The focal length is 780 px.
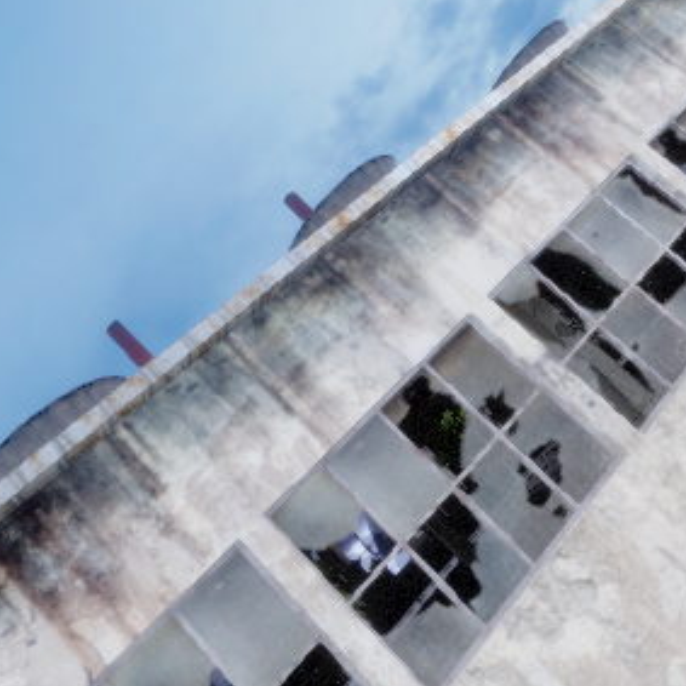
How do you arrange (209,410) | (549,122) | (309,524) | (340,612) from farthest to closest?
(309,524)
(549,122)
(209,410)
(340,612)

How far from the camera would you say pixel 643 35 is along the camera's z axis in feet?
42.5

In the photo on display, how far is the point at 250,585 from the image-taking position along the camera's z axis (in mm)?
23300

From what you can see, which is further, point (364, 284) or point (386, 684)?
point (364, 284)

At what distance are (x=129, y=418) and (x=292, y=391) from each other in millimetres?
1904

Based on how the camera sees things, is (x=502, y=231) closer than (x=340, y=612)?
No

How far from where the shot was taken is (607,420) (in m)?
9.96

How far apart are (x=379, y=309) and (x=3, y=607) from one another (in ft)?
17.5

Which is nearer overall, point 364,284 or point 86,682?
point 86,682

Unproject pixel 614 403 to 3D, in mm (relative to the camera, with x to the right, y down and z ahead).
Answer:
(4741, 973, 13700)

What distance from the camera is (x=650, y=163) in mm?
11795

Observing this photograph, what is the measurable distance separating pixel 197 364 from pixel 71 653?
128 inches

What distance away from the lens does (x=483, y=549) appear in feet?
91.0

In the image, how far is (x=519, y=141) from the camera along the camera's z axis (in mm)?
11590

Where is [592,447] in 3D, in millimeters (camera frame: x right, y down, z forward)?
(6250, 2478, 19764)

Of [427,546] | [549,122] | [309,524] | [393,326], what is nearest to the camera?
[393,326]

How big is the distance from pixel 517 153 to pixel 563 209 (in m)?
1.12

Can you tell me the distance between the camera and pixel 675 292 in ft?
109

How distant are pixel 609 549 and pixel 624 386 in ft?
15.8

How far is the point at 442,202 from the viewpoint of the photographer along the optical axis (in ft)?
35.9

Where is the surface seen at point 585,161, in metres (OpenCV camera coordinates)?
(3.72, -2.84, 11.62)

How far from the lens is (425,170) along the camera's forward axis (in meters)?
10.9

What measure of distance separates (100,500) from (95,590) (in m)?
0.91
